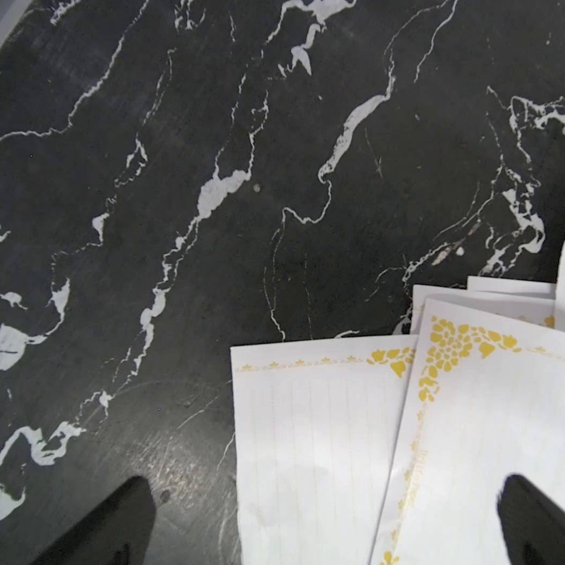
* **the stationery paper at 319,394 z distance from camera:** 6 in
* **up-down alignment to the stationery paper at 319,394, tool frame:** down: 1 in
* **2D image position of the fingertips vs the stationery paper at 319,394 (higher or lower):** lower
